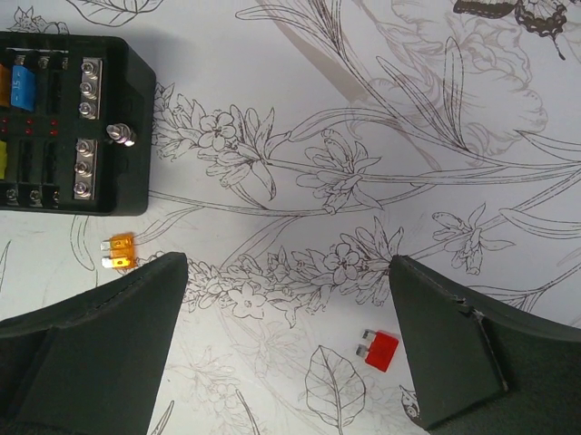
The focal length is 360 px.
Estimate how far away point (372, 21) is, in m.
0.20
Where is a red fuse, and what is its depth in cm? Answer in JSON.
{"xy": [381, 350], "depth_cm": 19.5}
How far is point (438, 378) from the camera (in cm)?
10.2
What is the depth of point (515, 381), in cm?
6.7
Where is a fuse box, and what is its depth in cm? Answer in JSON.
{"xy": [128, 82], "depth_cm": 16.7}
